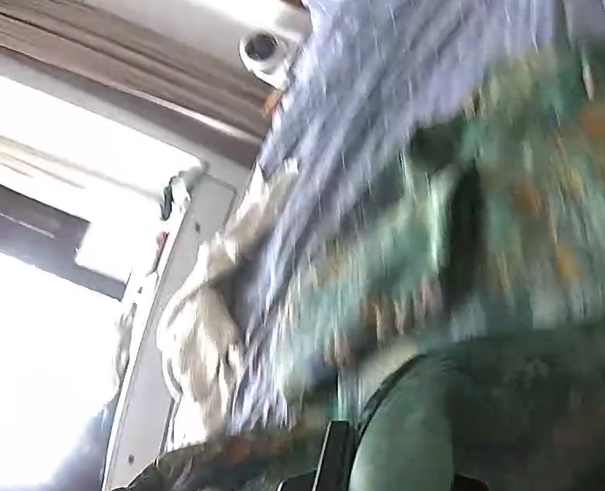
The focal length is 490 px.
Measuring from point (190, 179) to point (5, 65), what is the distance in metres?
1.361

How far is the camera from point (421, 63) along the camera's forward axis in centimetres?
68.8

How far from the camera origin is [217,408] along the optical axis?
2.688 feet

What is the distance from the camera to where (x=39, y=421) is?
2652 millimetres

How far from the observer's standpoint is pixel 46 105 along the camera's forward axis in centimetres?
252.4

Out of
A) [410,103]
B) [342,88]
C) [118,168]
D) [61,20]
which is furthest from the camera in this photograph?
[118,168]

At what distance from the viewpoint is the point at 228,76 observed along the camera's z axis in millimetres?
2720

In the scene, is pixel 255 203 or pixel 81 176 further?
pixel 81 176

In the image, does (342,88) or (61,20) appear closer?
(342,88)

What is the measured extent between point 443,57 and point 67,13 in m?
2.652

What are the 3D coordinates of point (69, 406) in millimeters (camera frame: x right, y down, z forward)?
(-1539, 974, 2768)

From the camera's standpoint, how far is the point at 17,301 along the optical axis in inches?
110.93

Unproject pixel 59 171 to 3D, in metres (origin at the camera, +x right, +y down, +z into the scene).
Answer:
(-1.625, -0.526, 2.935)

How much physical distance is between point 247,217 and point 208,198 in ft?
5.493

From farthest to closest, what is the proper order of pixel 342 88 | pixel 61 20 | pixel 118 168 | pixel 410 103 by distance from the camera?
1. pixel 118 168
2. pixel 61 20
3. pixel 342 88
4. pixel 410 103

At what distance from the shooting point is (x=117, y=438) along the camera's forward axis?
2102mm

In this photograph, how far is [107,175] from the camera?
305.3 centimetres

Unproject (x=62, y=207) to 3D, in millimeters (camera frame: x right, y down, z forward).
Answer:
(-1660, -298, 3069)

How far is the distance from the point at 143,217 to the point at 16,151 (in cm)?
104.2

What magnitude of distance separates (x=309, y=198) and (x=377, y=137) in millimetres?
167

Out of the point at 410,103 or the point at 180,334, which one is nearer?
the point at 410,103

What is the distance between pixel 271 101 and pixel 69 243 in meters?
1.695

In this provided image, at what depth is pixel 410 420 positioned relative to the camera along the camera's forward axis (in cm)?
9.4
